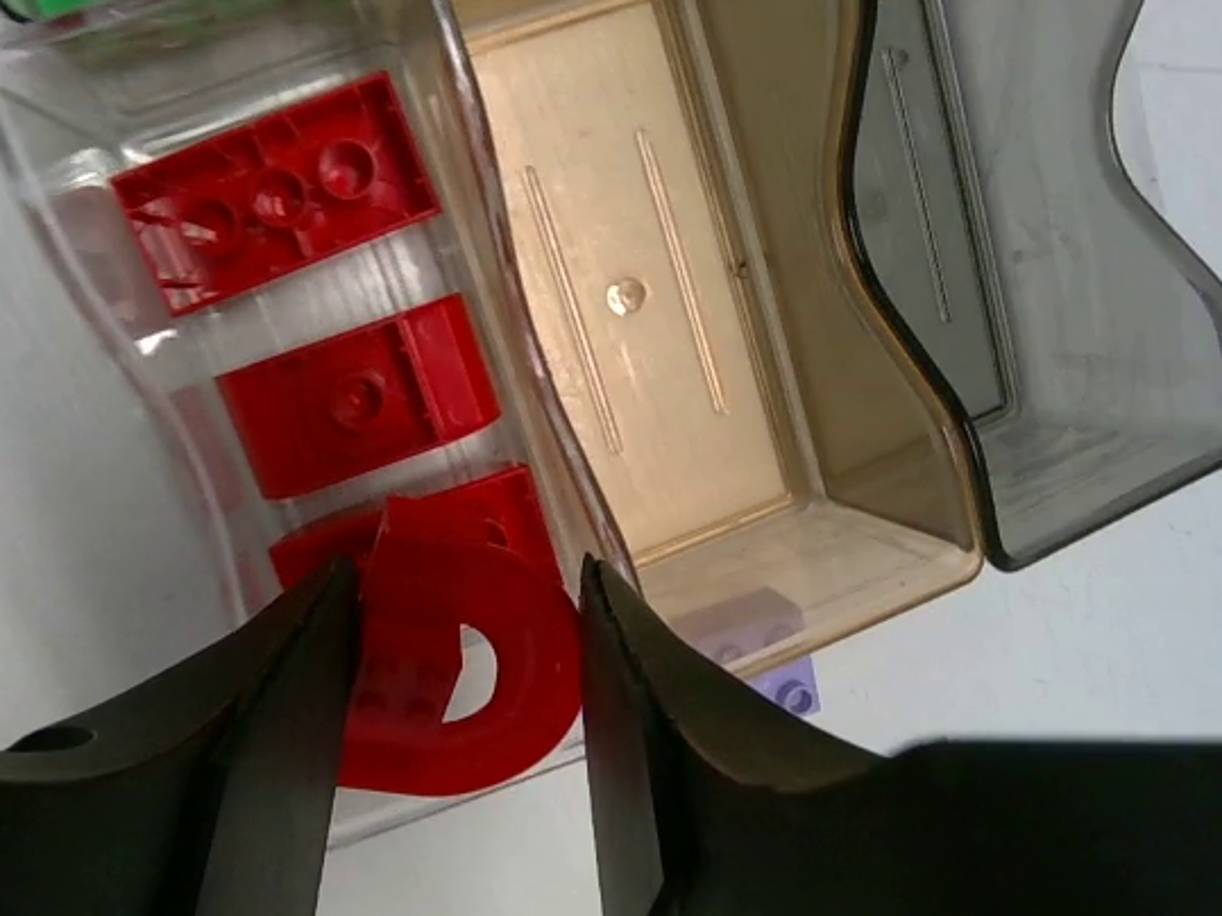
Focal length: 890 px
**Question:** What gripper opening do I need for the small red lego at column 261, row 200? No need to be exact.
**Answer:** About 3 centimetres.

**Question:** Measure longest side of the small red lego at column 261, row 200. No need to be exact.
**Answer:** About 6 centimetres.

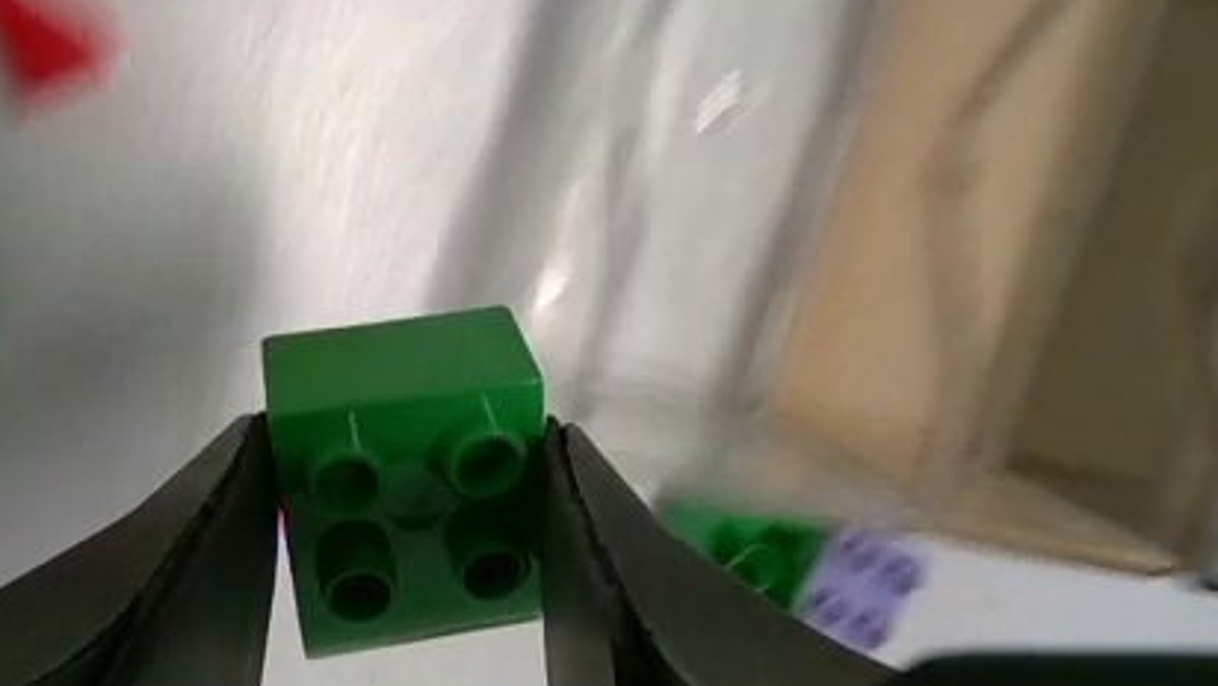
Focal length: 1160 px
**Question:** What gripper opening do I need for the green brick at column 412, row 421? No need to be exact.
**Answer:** About 3 centimetres.

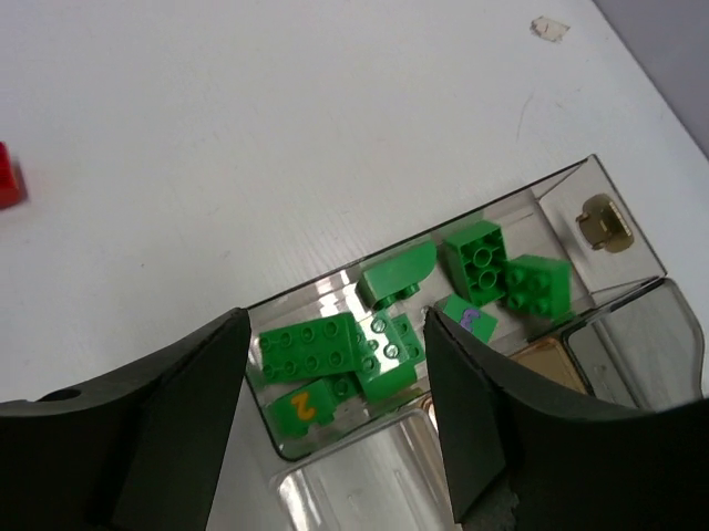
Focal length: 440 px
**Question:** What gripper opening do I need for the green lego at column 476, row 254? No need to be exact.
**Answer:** About 4 centimetres.

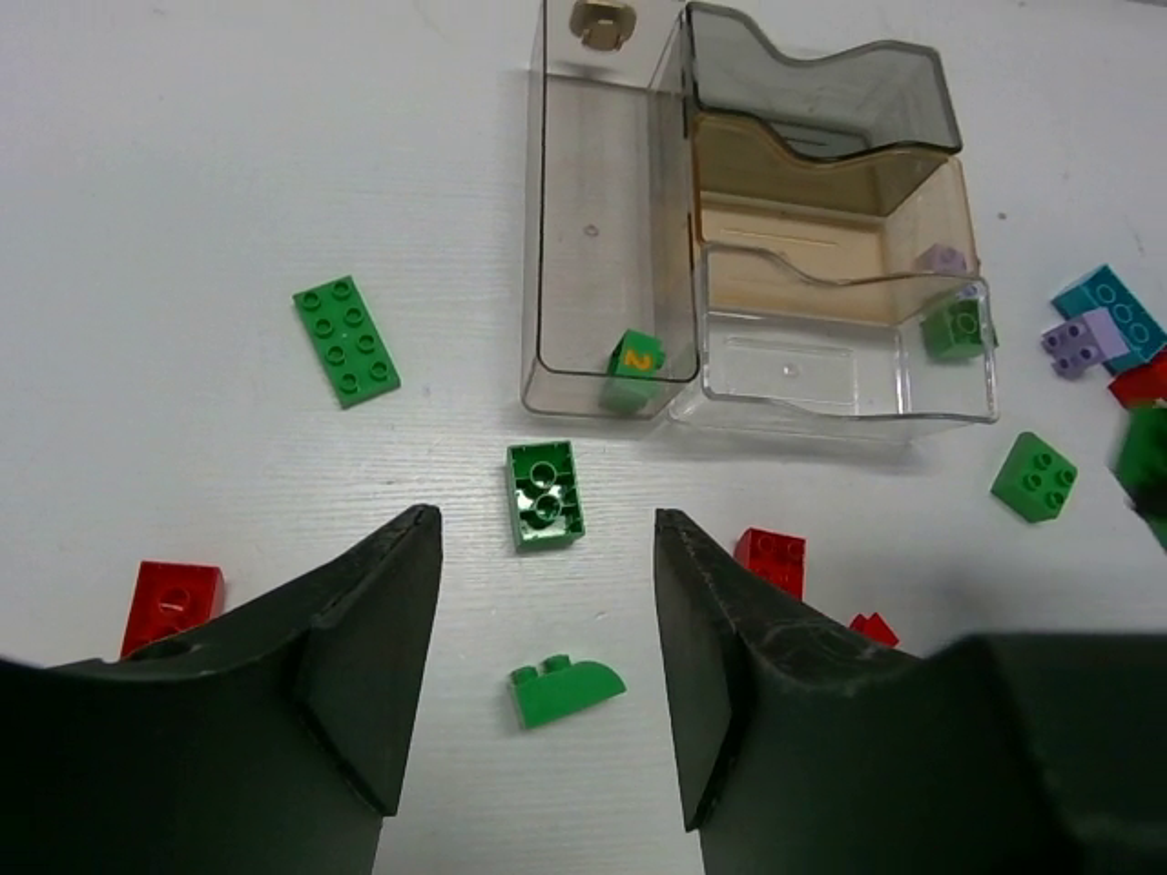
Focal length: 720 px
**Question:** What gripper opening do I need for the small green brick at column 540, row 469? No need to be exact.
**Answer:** About 3 centimetres.

